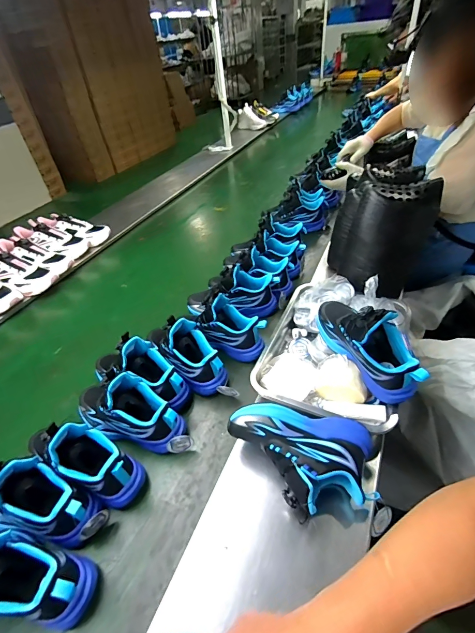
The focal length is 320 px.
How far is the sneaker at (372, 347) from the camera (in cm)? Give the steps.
Edge pixels: (325, 302), (412, 396)
Physical size parallel to the image plane ≈ 23.1 cm
Size in pixels = √((412 − 325)² + (396 − 302)²) = 128 px
Distance = focal length × physical size / size in pixels = 320 × 23.1 / 128 = 57.8 cm
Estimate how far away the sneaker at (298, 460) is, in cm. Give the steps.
Edge pixels: (230, 435), (371, 435)
Physical size parallel to the image plane ≈ 21.8 cm
Size in pixels = 371 − 230 = 141 px
Distance = focal length × physical size / size in pixels = 320 × 21.8 / 141 = 49.5 cm
